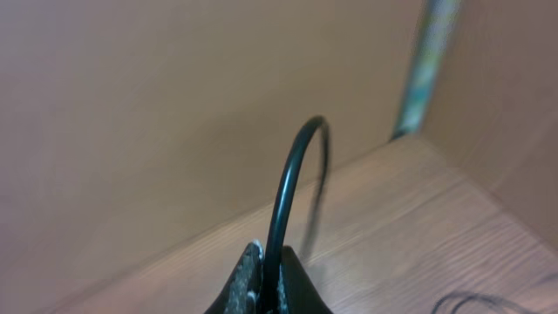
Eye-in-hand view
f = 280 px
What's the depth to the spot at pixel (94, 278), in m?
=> 0.56 meters.
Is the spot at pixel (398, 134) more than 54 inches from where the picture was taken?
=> No.
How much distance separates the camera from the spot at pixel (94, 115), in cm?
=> 36 centimeters.
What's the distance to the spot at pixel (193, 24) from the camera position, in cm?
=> 34 centimeters.
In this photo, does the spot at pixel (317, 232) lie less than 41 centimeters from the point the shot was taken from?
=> No.
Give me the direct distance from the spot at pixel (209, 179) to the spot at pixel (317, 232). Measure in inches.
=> 10 inches.
